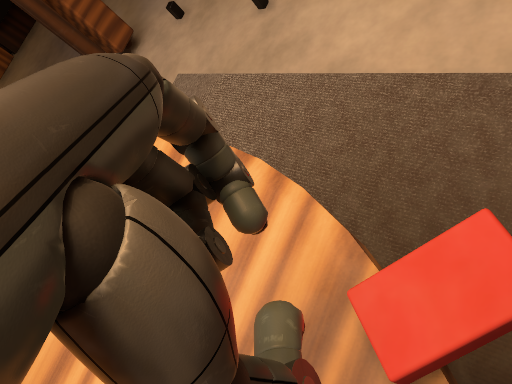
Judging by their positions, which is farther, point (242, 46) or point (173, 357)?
point (242, 46)

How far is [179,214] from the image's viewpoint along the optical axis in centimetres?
18.2

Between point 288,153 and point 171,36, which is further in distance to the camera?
point 171,36

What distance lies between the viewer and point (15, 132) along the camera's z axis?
82 millimetres

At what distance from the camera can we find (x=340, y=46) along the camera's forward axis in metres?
1.110

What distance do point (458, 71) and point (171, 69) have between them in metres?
0.903

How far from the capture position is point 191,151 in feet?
0.642

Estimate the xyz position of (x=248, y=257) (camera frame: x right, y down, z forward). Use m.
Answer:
(-0.006, 0.049, 0.344)

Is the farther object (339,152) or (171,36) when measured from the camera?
(171,36)

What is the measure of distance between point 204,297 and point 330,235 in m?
0.227

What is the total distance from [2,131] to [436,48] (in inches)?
39.68

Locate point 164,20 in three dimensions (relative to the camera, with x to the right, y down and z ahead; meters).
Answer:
(-0.328, -0.614, 1.658)

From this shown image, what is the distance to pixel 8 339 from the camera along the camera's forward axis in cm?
6.6

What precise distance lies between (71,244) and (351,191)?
0.861m

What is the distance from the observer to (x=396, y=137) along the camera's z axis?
0.909 meters

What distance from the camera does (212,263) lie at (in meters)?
0.104

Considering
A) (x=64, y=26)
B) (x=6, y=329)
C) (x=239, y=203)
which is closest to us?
(x=6, y=329)

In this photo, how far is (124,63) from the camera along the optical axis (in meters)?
0.126

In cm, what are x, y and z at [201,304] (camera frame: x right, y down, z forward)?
(-1.1, 2.3, 9.7)

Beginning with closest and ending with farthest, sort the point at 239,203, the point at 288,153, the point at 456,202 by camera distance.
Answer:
the point at 239,203 → the point at 456,202 → the point at 288,153

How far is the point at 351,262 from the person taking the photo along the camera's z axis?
0.979ft

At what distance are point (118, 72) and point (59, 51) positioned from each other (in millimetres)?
2224

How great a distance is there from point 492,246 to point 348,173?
708mm
